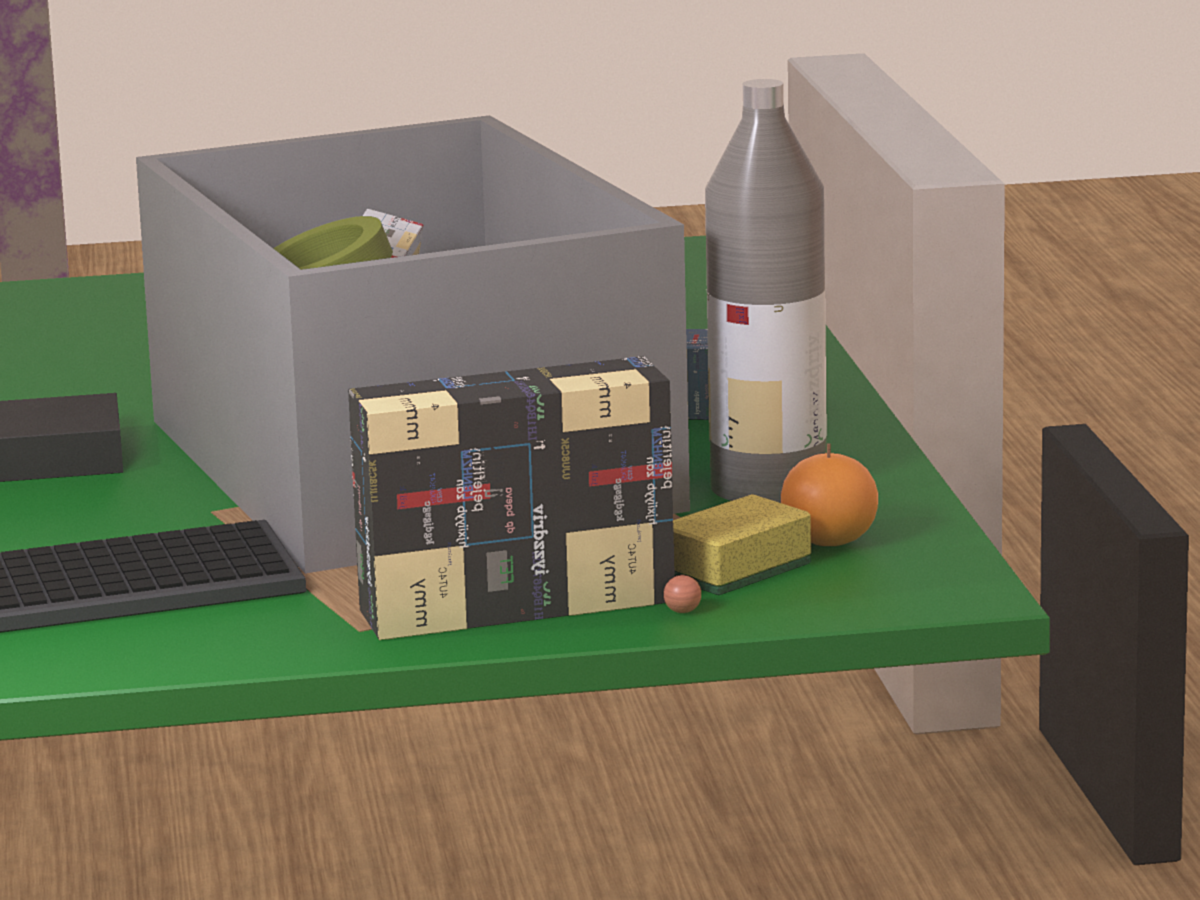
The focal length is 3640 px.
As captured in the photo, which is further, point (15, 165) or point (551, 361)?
point (15, 165)

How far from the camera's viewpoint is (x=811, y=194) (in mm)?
2659

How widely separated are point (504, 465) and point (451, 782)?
7.202 ft

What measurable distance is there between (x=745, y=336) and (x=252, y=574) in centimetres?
41.0

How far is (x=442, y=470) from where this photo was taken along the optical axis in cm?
244.7

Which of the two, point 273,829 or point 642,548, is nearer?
point 642,548

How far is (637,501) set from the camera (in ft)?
8.181

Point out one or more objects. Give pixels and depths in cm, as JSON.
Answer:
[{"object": "box", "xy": [512, 496], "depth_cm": 246.7}, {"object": "sponge", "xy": [741, 543], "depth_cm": 253.9}]

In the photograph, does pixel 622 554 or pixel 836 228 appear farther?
pixel 836 228

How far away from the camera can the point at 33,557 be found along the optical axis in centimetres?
259.9

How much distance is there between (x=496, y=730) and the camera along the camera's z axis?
4769 mm

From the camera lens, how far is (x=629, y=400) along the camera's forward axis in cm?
247.0

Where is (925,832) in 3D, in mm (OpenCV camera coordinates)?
(396, 465, 4426)

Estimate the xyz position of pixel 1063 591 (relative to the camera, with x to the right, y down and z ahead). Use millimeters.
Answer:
(578, 177, 4539)

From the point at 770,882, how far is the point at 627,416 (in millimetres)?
1915

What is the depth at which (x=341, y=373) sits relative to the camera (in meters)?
2.568

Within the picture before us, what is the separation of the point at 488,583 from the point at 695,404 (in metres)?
0.477

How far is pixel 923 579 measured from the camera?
255.6cm
